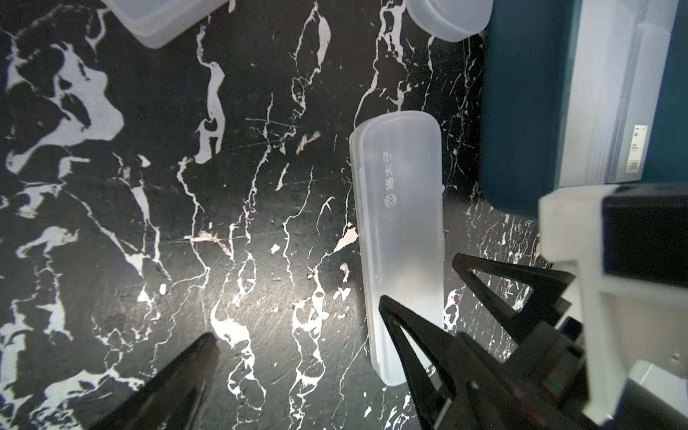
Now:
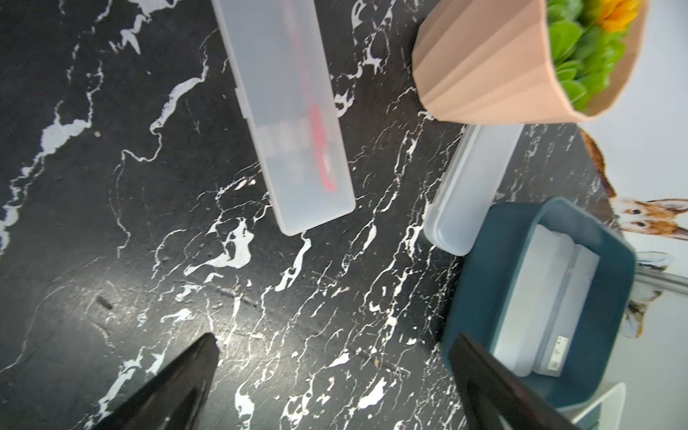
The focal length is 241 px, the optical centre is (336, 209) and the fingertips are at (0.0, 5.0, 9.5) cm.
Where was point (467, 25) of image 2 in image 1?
out of view
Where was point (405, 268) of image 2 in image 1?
[398, 84]
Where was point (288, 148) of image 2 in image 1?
out of view
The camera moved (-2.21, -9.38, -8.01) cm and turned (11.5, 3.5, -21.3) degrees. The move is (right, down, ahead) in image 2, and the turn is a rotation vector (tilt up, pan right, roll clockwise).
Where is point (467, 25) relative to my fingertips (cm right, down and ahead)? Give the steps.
Same point in image 1: out of view, so can't triangulate
Depth ≈ 17.0 cm
Right of the camera ≈ 9.3 cm
Down from the camera ≈ -12.2 cm
Offset = (right, down, depth) - fingertips = (9.3, -12.2, 17.0) - (0.0, 5.0, 9.5) = (9.3, -17.2, 7.5) cm
Between the fingers? no
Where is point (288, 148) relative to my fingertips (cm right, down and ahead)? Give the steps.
Same point in image 1: out of view, so can't triangulate
Depth ≈ 18.1 cm
Right of the camera ≈ -3.6 cm
Down from the camera ≈ -4.3 cm
Offset = (right, down, depth) - fingertips = (-3.6, -4.3, 18.1) - (0.0, 5.0, 9.5) = (-3.6, -9.3, 8.6) cm
Between the fingers? no
